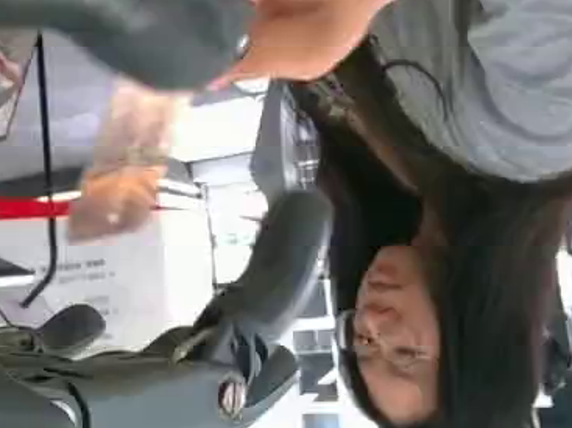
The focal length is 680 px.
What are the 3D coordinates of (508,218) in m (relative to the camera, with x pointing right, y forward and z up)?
(0.195, 0.656, -0.004)

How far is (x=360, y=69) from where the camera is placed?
0.69 m

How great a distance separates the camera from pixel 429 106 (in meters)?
0.63

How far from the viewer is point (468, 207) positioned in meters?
0.67

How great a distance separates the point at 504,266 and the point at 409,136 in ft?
0.49

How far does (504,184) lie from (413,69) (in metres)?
0.13

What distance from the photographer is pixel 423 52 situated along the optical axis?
0.61 metres

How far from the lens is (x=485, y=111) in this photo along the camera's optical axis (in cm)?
57.7

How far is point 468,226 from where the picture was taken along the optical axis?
67.0cm

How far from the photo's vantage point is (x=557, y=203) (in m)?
0.65

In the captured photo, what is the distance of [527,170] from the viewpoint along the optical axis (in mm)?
613

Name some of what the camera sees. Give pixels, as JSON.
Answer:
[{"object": "blurred translucent card", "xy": [119, 157]}]

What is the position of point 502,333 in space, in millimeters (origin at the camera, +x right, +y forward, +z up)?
(192, 667, -110)
